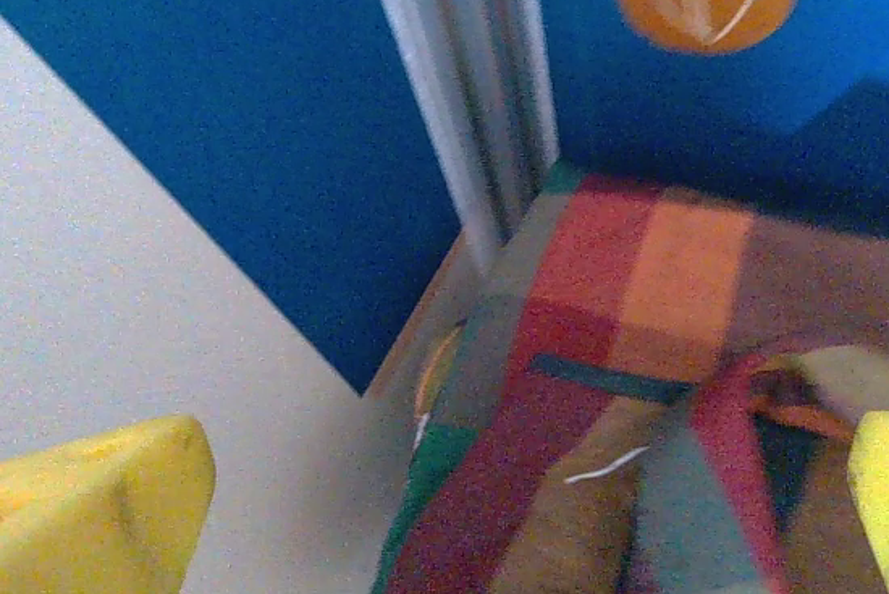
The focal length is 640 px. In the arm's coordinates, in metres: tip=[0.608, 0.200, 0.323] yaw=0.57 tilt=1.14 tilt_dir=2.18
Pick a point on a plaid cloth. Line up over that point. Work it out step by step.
Plaid cloth: at (634, 280)
Going straight down, the gripper lands at: (574, 590)
Error right in the picture ≈ 0.029 m
Error up in the picture ≈ 0.095 m
Picture right, in the arm's axes = (cos(yaw), sin(yaw)) = (cos(0.57), sin(0.57)) = (0.842, 0.540)
Picture up, in the arm's axes = (-sin(yaw), cos(yaw)) = (-0.540, 0.842)
Move = error right · picture right + error up · picture up = 0.029 · (0.842, 0.540) + 0.095 · (-0.540, 0.842) = (-0.027, 0.096) m
Goal = tip + move = (0.608, 0.200) + (-0.027, 0.096) = (0.581, 0.296) m
Distance to move = √((-0.027)² + 0.096²) = 0.100 m
Lined up before moving (within 0.02 m)? 0.100 ≥ 0.02, so no
